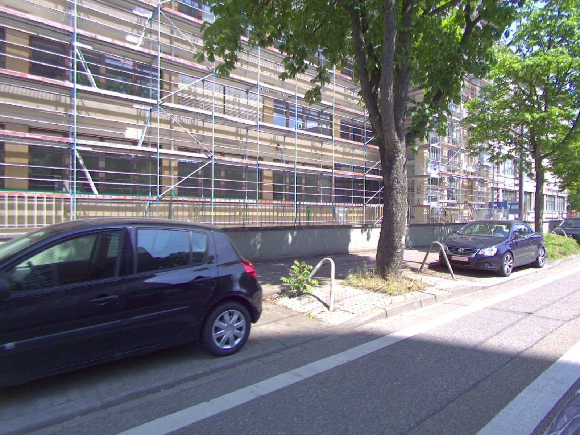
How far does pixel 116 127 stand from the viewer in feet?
52.5

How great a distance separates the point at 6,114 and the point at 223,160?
27.7 ft

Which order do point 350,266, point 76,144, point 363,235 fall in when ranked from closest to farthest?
point 350,266 < point 363,235 < point 76,144

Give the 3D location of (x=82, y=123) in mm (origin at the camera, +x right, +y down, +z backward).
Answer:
(-8566, -3758, -15102)

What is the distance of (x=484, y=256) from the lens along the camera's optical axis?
897cm

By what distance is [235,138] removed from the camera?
19.8 m

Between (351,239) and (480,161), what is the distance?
83.3 ft

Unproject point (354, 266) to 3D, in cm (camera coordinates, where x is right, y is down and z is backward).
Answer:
(172, 127, -956)

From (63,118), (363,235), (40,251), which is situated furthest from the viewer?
(63,118)

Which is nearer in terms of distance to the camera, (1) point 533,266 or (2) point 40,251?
(2) point 40,251

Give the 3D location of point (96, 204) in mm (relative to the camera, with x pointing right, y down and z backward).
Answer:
(-8208, -513, -15522)

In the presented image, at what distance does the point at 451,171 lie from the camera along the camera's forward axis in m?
25.9

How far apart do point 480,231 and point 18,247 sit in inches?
450

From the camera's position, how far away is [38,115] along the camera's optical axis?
562 inches

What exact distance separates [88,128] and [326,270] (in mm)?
12367

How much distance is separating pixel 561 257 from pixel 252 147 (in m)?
15.0

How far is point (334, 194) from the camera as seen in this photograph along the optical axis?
2239cm

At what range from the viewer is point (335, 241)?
1191cm

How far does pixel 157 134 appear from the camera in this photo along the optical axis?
17135 mm

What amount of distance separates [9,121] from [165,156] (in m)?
5.69

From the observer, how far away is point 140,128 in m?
16.6

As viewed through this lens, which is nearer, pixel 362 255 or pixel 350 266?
pixel 350 266

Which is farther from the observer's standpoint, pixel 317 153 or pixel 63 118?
pixel 317 153
